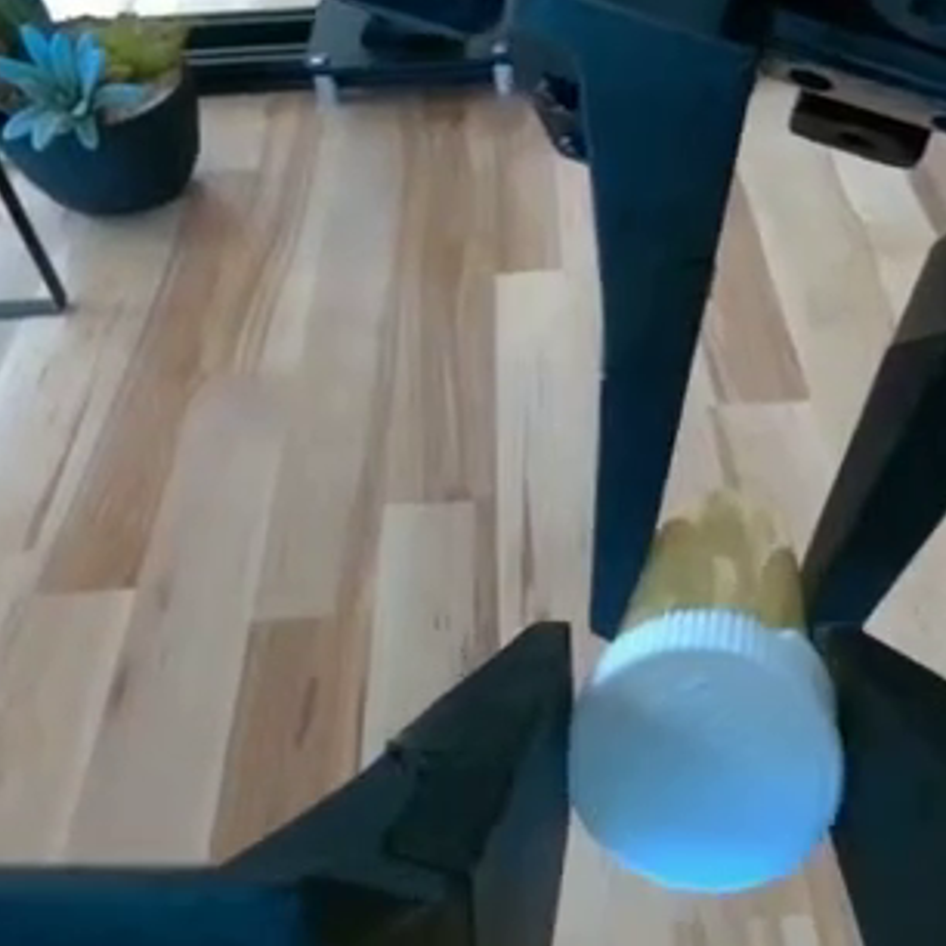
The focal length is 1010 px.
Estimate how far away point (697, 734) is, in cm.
8.9
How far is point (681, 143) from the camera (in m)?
0.129
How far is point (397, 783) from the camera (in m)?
0.069
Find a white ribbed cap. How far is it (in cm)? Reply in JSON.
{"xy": [700, 755], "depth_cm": 9.0}
